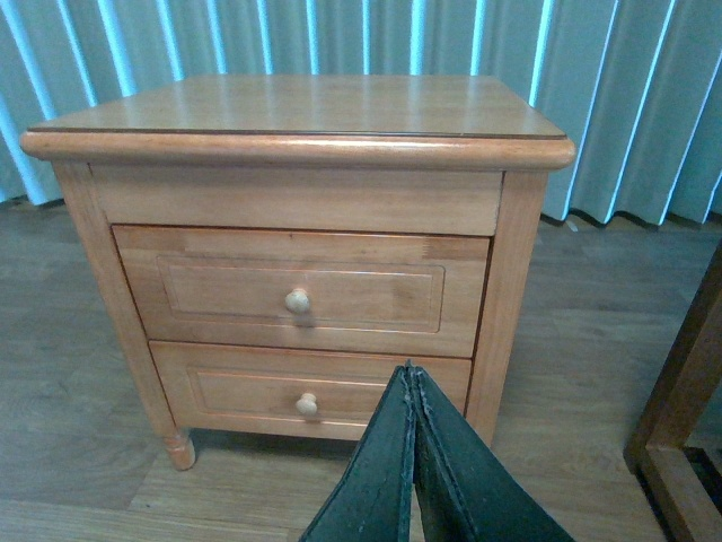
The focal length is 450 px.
Between the drawer located at column 299, row 288 and the point at column 472, row 36, the nearer to the camera turns out to be the drawer located at column 299, row 288.
Looking through the camera, the point at column 269, row 504 is about 618 mm away.
From the viewpoint of this photo, the point at column 123, row 400 is 790 mm away.
Of the point at column 163, row 408 and the point at column 296, row 184, the more distant from the viewpoint is the point at column 163, row 408.
The distance from the point at column 496, row 40 to the drawer located at column 299, row 288 is 1051 mm.
